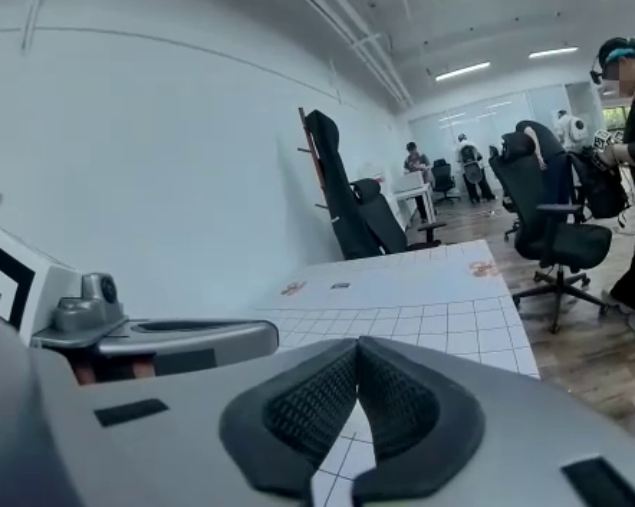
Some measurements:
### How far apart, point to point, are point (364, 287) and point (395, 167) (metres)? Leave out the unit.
3.53

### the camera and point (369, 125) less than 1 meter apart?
No.

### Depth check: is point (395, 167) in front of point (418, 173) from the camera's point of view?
No.

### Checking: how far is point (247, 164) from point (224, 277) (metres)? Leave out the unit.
0.62

